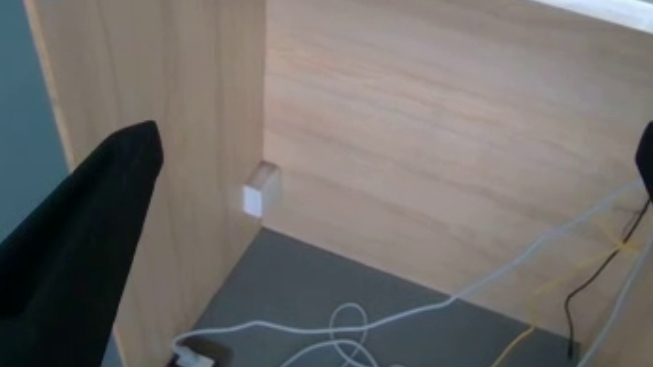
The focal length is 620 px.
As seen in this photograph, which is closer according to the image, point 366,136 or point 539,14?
point 539,14

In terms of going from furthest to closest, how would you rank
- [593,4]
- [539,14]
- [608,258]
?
[608,258]
[539,14]
[593,4]

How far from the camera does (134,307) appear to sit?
3.301ft

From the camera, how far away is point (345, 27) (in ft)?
3.308

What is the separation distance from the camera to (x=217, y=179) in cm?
111.3

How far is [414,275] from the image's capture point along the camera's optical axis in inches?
52.93

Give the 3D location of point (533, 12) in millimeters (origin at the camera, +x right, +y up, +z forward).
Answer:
(301, 247, 879)

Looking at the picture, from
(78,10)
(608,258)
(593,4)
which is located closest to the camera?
(593,4)

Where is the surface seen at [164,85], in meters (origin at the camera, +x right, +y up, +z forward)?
(-0.209, 0.129, 0.830)

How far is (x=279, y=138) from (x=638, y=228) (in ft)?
2.186

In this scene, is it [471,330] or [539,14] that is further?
[471,330]

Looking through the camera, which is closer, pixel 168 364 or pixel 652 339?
pixel 652 339

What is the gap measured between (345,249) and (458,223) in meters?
0.284

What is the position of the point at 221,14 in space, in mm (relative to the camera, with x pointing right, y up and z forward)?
(-147, 242, 897)

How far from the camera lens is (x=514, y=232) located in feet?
3.790

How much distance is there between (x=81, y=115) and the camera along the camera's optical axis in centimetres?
69.2

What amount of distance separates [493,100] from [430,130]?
0.132m

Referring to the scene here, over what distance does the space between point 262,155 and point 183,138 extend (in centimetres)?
35.0

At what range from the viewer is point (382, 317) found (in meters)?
1.287

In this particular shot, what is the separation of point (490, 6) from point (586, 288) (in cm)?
58.3

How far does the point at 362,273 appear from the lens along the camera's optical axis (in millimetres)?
1352

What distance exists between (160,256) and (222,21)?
0.387 meters

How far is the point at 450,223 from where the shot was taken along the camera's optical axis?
1.203m
